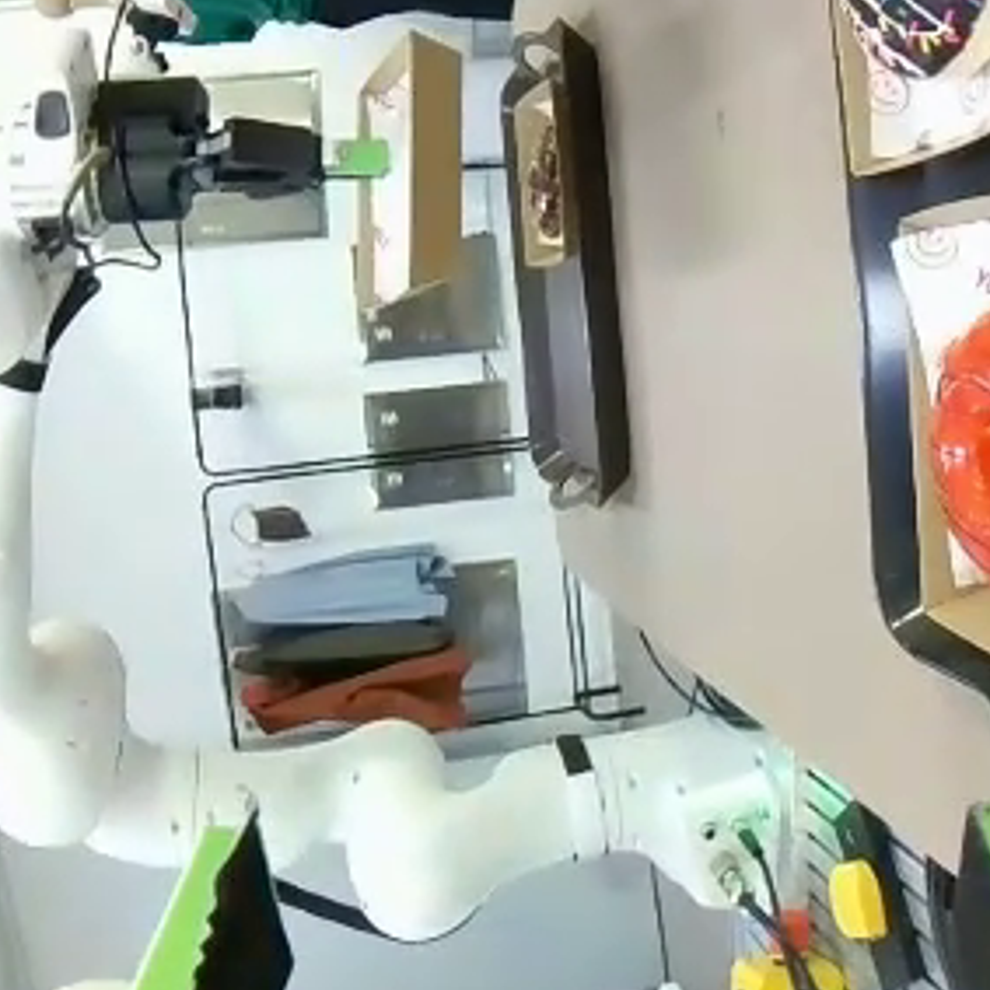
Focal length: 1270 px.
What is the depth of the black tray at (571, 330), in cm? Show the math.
True size ≈ 38.9 cm
Edges: (545, 34), (583, 504)
Size in the image = √((583 - 545)² + (504 - 34)²) = 472 px
Distance from the camera = focal length × true size / size in the image = 1270 × 38.9 / 472 = 104.7 cm
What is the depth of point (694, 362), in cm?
78.6
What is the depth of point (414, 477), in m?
4.389
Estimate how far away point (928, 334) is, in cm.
41.5
